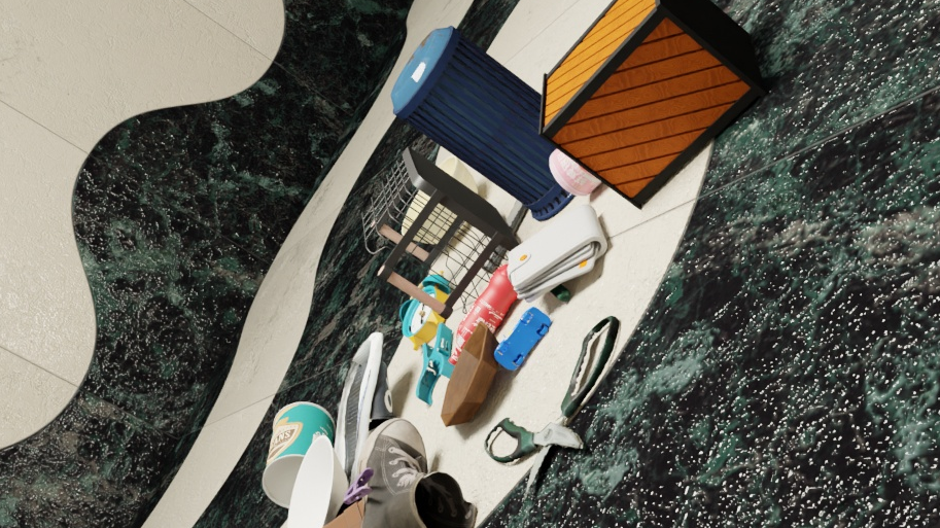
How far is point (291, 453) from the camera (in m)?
1.403
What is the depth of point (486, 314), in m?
1.151
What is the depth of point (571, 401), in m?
0.926
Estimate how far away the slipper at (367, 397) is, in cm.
132.0
